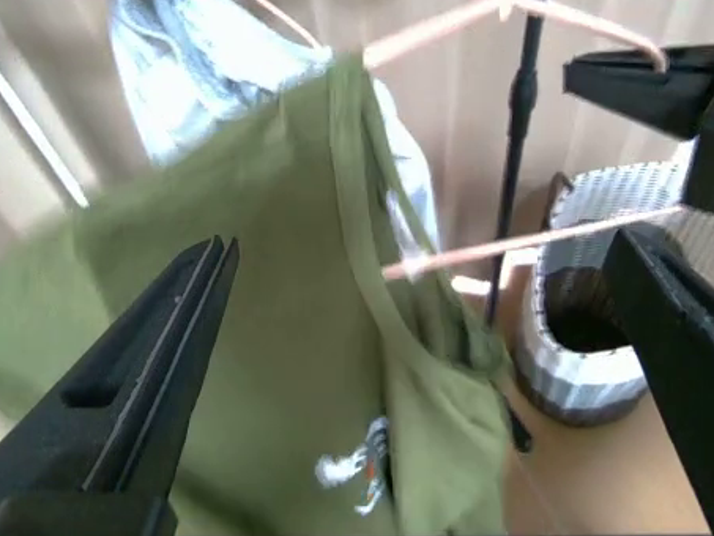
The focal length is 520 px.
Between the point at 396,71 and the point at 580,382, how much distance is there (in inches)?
24.56

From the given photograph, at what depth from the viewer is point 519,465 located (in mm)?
1105

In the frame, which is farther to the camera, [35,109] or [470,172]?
[470,172]

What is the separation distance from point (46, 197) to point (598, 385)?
0.93 meters

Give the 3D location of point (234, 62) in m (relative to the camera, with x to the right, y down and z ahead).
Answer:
(-0.117, -0.196, 0.496)

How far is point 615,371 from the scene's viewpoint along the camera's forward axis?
32.51 inches

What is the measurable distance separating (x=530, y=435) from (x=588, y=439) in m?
0.13

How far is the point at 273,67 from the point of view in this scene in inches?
19.03

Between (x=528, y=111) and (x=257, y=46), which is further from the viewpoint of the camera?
(x=528, y=111)

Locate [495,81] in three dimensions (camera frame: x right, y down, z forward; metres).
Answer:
(0.237, -0.319, 0.868)

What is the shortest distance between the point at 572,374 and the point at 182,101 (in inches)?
29.65

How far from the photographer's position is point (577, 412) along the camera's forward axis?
1032 mm

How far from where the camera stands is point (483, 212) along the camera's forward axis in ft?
3.61

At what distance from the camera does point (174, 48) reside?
1.631ft

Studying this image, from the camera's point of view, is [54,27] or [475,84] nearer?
[54,27]

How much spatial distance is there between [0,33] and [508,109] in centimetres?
74.5

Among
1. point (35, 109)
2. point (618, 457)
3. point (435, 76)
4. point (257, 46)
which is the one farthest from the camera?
point (618, 457)

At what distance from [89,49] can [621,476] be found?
122.3 cm

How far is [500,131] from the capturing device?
95.3 cm

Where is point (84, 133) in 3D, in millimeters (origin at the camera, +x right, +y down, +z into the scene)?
(-357, -177, 688)

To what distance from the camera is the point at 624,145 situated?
1094 mm

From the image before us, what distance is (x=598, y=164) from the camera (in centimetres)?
111.7

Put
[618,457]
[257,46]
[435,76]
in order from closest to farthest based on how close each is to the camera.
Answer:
[257,46], [435,76], [618,457]
